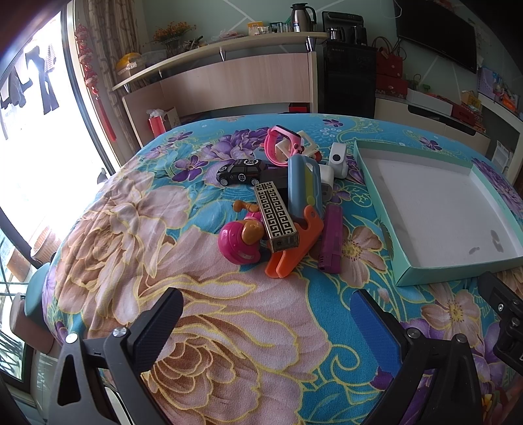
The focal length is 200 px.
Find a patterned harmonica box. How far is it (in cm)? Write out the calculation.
Location: (280, 229)
Endpoints: (263, 219), (288, 212)
Size in pixels = √((288 - 263)² + (219 - 212)²) = 26 px
Physical size ≈ 2.0 cm
Distance = focal length × physical size / size in pixels = 200 × 2.0 / 26 = 15.4 cm
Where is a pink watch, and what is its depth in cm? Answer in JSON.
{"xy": [269, 145], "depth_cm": 26.2}
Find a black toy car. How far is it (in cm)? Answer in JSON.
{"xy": [244, 171], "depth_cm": 25.4}
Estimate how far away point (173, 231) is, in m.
0.22
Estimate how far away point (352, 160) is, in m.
0.29
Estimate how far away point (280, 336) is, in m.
0.14
